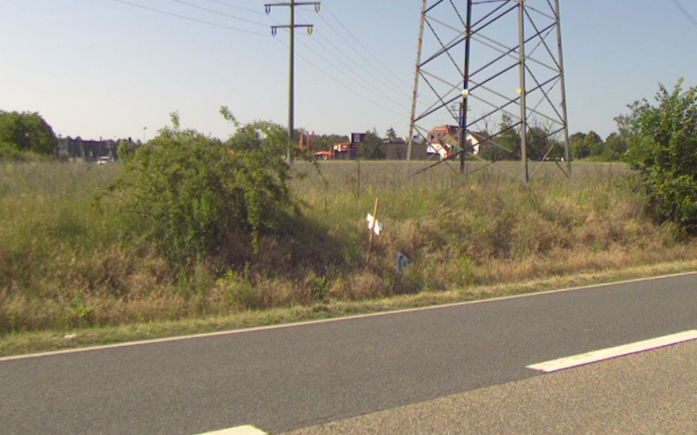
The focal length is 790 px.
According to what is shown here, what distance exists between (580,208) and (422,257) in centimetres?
720

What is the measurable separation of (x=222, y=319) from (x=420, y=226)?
269 inches

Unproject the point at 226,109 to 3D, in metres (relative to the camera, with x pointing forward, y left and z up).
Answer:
(13.83, 2.14, 1.84)

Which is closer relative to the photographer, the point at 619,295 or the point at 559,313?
the point at 559,313

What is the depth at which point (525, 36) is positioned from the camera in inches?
1440

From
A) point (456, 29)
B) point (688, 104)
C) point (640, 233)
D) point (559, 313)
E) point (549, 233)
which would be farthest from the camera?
point (456, 29)

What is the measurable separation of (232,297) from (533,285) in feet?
16.1

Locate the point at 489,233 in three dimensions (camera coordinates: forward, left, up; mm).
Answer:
(16834, -3006, -314)

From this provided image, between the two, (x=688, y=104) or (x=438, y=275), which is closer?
(x=438, y=275)

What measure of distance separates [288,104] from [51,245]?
58932 millimetres

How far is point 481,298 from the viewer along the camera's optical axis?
38.3 ft

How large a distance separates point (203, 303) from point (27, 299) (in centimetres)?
239

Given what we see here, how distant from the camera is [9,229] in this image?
11.6m

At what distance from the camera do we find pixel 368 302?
1130cm

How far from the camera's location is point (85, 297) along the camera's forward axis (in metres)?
10.6

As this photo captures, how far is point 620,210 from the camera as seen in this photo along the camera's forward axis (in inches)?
860

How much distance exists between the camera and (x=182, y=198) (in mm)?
12518

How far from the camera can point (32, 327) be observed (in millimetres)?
9662

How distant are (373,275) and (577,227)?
806cm

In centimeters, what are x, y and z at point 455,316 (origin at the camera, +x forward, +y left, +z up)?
(991, -134, -118)

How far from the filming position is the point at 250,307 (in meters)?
11.6

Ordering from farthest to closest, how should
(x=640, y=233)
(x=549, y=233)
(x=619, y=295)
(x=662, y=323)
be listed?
(x=640, y=233) → (x=549, y=233) → (x=619, y=295) → (x=662, y=323)

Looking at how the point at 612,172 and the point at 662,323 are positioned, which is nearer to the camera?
the point at 662,323
